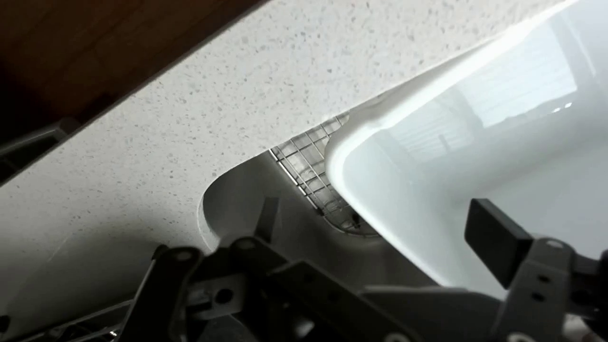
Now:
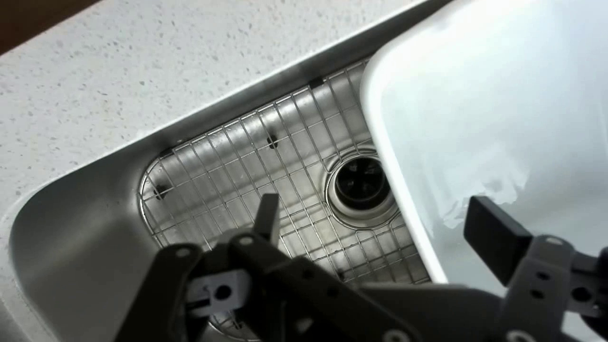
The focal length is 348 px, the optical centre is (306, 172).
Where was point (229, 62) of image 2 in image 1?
[425, 33]
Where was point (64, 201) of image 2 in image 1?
hidden
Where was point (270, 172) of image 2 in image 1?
hidden
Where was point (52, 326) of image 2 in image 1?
hidden
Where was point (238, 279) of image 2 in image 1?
on the gripper
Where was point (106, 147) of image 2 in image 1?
[284, 128]
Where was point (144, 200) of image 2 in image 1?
hidden
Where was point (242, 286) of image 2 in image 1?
on the gripper
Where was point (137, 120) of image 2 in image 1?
[316, 102]
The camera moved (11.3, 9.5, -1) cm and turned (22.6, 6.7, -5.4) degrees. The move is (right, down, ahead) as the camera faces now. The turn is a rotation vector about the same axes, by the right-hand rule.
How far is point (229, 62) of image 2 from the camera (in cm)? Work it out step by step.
Same point in image 1: (425, 33)
Lens distortion: small
Corrected for the turn = (425, 33) rotated by (-22.6, -6.7, 5.4) degrees = (380, 188)
Disparity in x = 380 - 229 = 151 px
Pixels from centre = 380 - 306 = 74 px
Depth = (focal length * move right - pixels from centre * move ahead) / disparity = (348 * 11.3 - 74 * (-1)) / 151 = (3932.4 - (-74)) / 151 = 4006.4 / 151 = 26.5 cm
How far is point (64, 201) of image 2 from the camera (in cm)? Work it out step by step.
Same point in image 1: hidden, so can't triangulate
Depth ~ 40.0 cm
